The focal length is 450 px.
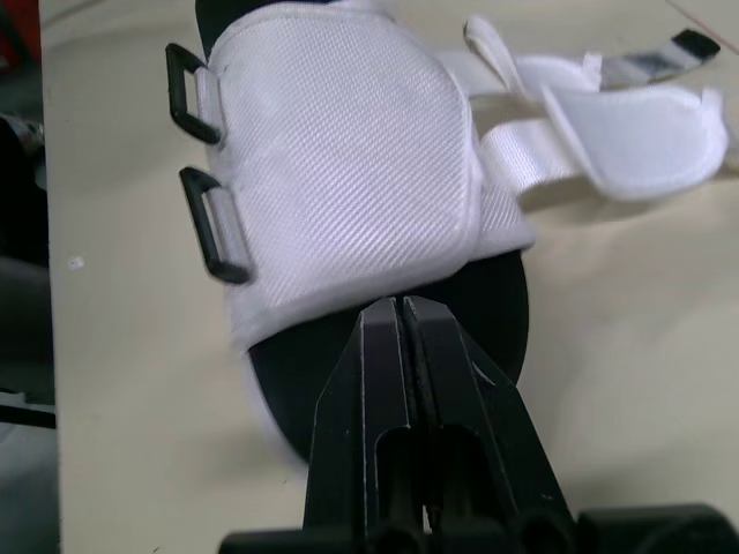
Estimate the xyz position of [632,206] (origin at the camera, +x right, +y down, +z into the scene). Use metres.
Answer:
(0.100, -0.029, 0.173)

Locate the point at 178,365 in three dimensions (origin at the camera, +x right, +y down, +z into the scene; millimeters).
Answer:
(-61, 27, 139)

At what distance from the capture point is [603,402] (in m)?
0.134

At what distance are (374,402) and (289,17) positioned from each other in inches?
4.77

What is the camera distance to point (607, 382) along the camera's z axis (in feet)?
0.449

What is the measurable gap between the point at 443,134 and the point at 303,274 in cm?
5.5

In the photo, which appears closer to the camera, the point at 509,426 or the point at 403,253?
the point at 509,426

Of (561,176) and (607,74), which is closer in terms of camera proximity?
(561,176)

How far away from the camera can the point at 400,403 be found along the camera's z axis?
64mm

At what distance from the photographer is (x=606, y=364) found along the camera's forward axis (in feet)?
0.459

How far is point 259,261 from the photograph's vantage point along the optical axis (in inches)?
4.50

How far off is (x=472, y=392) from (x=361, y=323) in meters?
0.027

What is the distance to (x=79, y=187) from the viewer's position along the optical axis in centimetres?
17.1

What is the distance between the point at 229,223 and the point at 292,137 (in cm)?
2.8

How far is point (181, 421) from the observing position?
13.1 cm

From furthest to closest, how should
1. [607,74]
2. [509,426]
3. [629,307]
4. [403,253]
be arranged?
[607,74], [629,307], [403,253], [509,426]

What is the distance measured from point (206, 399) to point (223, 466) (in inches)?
0.80

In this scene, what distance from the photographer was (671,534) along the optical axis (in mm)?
46

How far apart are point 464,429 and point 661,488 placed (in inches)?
4.03

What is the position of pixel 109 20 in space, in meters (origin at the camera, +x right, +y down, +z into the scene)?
(-0.130, -0.128, 0.218)

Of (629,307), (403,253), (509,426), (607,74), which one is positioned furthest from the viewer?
(607,74)

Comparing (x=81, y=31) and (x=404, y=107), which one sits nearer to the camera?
(x=404, y=107)

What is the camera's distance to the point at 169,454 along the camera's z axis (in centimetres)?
12.7
